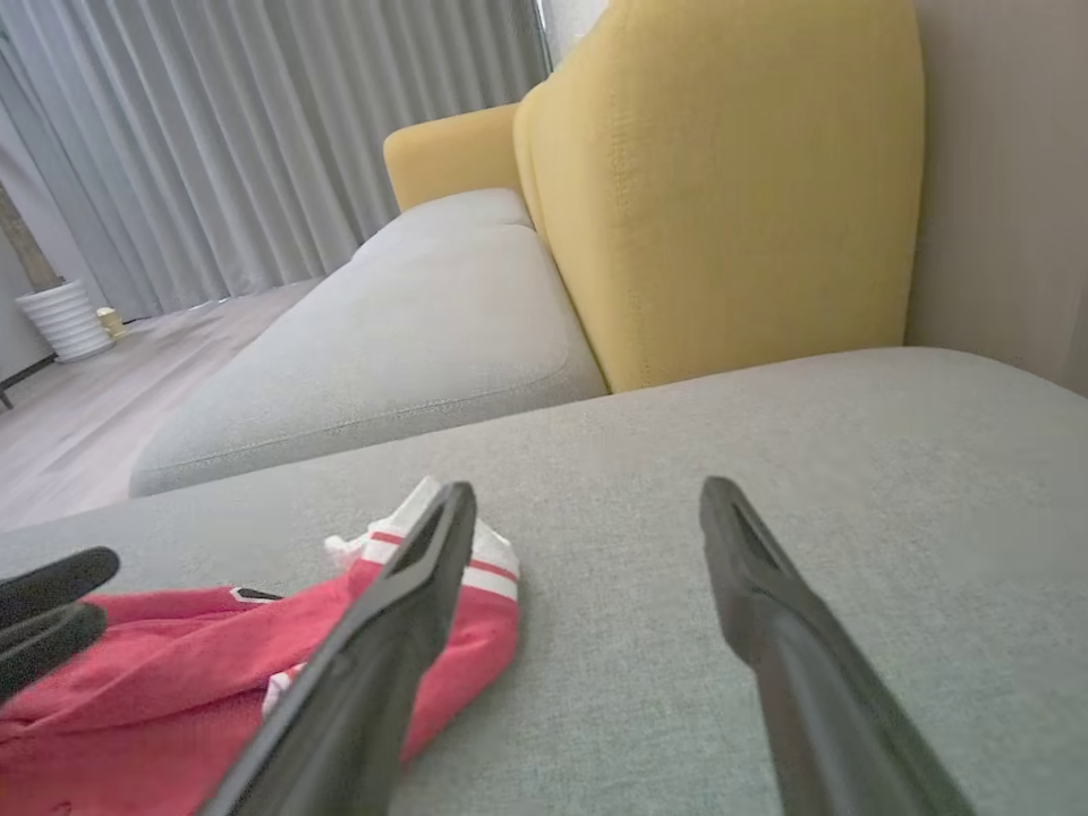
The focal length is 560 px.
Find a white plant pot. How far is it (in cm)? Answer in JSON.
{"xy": [58, 307], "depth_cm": 274.9}
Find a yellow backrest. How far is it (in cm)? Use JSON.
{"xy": [717, 132], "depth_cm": 45.8}
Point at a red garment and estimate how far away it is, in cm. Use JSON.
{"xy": [118, 740], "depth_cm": 21.2}
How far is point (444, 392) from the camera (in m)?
0.614
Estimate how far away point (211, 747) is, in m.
0.208
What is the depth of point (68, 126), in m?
2.990
